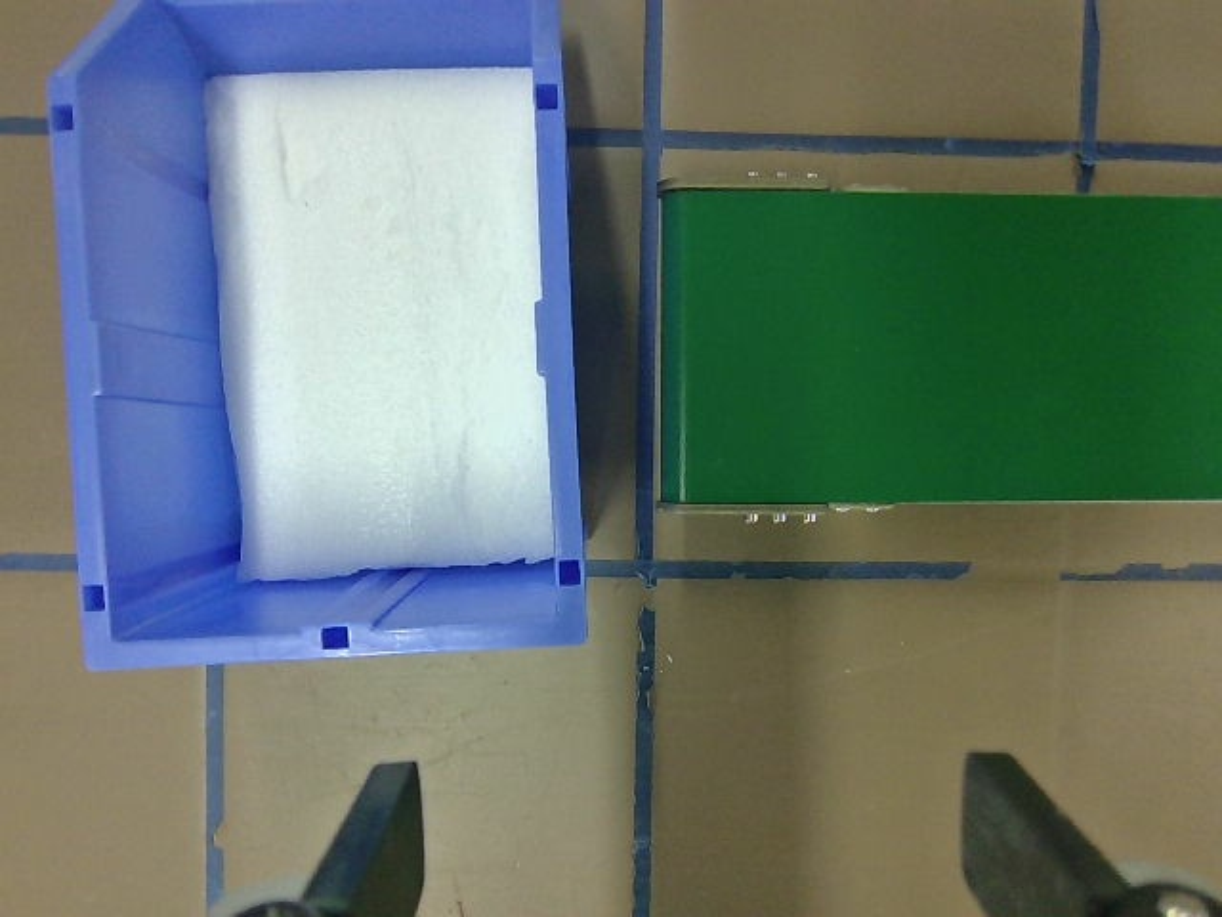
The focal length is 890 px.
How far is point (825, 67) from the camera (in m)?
0.490
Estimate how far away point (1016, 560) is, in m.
0.504
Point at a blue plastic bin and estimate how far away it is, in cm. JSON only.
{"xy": [159, 514], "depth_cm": 39.6}
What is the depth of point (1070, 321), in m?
0.429
